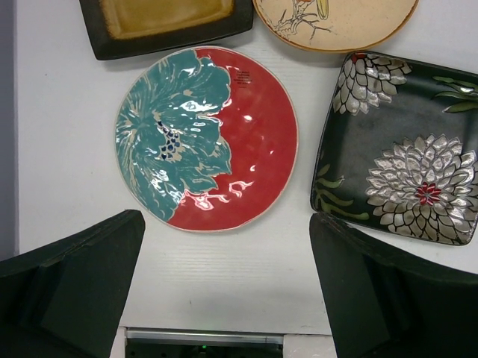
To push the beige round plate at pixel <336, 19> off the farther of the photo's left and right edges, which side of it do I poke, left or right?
Right.

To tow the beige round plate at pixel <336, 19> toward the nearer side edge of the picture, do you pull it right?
Yes.

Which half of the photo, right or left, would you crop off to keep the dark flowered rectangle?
Left.

